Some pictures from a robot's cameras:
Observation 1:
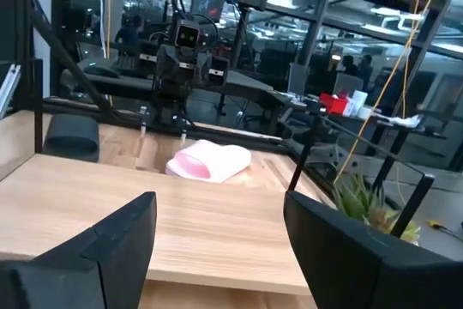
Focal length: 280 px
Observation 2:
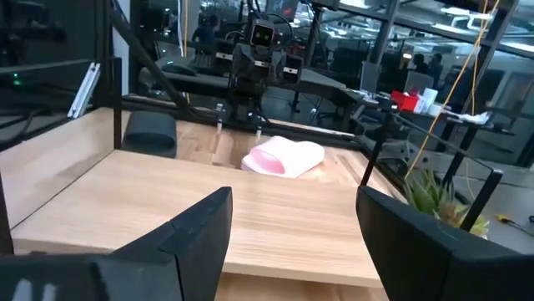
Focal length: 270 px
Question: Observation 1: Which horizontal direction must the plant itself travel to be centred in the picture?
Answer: left

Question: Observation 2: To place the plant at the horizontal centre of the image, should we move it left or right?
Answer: left

